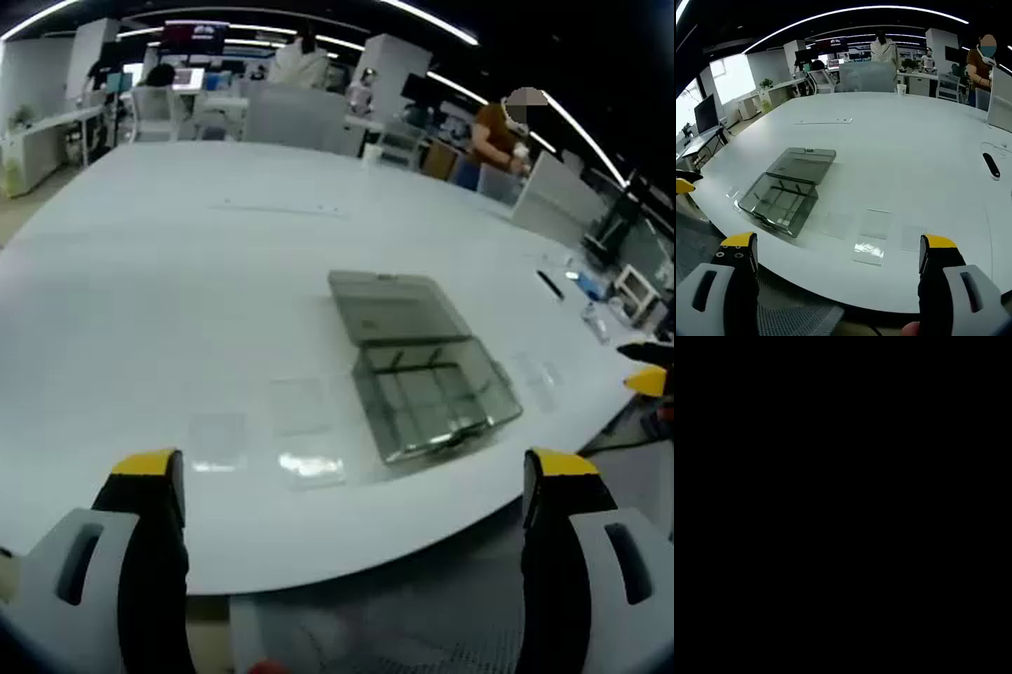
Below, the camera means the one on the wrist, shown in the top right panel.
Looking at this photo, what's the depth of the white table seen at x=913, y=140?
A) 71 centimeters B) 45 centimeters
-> B)
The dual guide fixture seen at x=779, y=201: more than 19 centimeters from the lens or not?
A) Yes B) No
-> A)
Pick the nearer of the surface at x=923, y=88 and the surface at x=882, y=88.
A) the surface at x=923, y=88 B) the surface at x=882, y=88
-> B)
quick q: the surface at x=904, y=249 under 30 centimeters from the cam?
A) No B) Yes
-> B)
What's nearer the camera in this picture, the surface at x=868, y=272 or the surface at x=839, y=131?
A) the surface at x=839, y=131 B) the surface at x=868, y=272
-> B)
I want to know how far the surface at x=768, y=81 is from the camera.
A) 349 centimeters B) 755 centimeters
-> A)
